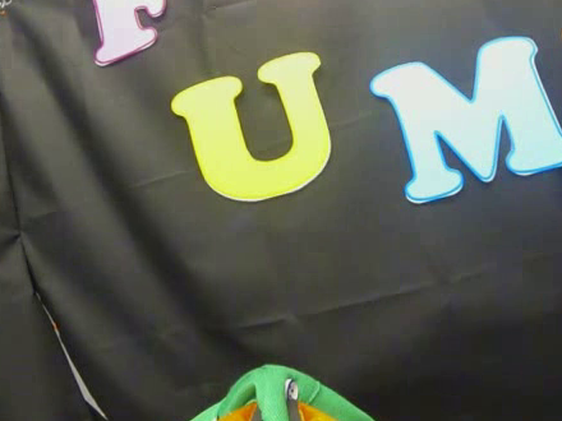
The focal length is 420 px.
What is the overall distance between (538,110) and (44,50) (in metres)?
1.145

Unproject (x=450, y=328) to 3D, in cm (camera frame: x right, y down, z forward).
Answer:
(33.0, 25.9, 73.7)

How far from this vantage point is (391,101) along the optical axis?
2.511ft

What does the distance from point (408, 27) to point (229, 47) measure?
380 millimetres

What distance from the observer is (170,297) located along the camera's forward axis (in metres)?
0.895

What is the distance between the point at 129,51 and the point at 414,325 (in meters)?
0.931

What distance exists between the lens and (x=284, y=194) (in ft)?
2.763

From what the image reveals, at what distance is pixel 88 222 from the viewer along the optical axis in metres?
0.886

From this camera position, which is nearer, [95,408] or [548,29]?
[548,29]

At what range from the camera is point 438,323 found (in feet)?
2.440

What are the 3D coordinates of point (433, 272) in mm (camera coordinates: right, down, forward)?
(291, 132, 753)

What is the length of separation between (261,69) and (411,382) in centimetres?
81.0

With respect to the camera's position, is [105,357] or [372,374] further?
[105,357]

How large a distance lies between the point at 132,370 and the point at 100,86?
2.569 ft

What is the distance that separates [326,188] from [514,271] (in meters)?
0.415

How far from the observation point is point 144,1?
0.863 metres

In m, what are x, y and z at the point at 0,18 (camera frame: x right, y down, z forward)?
(-0.811, -0.661, 0.887)

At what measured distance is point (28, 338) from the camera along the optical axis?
0.823m

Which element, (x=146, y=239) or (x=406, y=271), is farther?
(x=146, y=239)

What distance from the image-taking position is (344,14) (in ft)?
2.590

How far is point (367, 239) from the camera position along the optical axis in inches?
31.28
